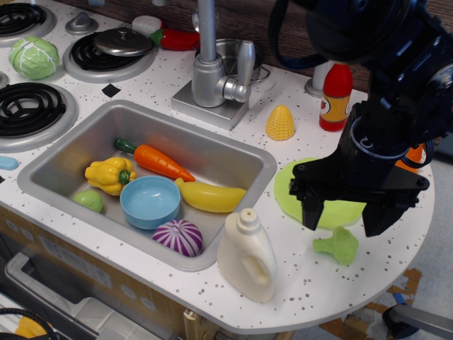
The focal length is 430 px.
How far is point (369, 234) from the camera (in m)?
0.367
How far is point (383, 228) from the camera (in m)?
0.355
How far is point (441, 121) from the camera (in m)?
0.263
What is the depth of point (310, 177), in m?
0.321
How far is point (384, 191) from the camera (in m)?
0.340
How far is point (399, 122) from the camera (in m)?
0.259
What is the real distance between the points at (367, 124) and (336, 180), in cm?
5.3
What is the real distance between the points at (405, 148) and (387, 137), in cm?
2.3
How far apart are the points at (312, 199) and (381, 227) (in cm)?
7.0
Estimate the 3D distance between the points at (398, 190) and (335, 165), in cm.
5.4
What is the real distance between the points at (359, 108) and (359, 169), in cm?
4.4
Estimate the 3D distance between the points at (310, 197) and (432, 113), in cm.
10.5
